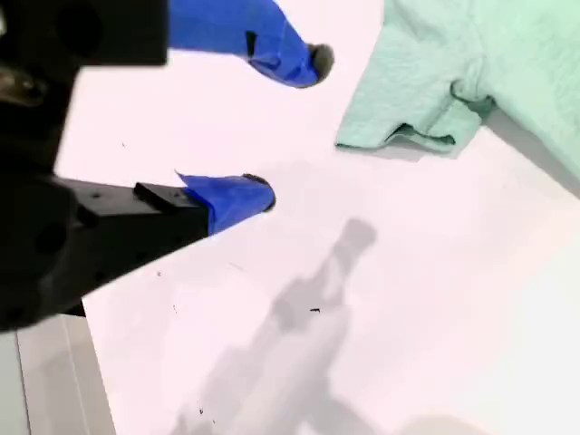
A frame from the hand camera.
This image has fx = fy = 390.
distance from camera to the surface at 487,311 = 136mm
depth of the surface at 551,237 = 132mm
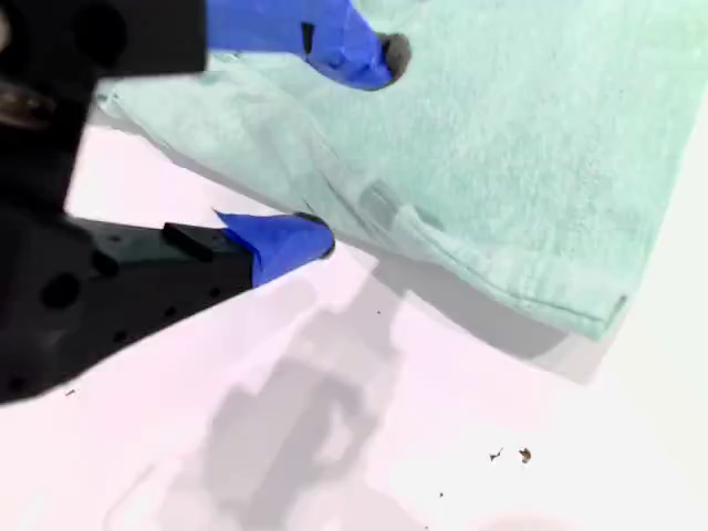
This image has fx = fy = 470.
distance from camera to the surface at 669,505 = 104mm
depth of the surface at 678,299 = 118mm
